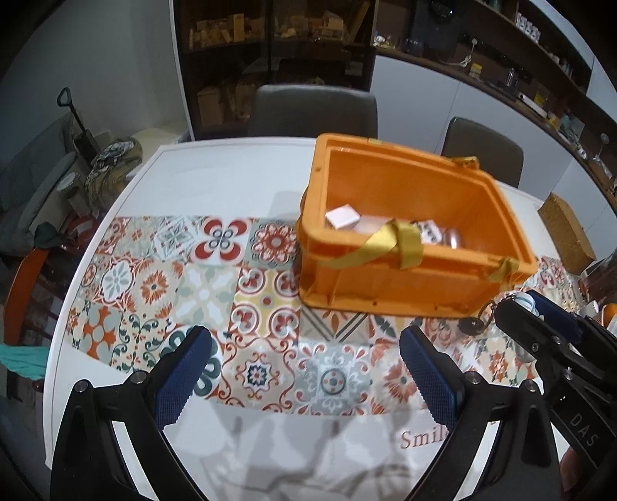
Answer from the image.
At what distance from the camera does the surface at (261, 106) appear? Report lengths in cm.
58.0 centimetres.
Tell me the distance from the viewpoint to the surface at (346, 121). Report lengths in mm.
609 millimetres.
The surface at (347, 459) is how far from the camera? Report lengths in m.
0.204 metres.
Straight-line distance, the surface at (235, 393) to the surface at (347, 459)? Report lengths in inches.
6.3 inches.
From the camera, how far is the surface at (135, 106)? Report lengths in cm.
104.3 centimetres.
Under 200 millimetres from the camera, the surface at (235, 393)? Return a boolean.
False
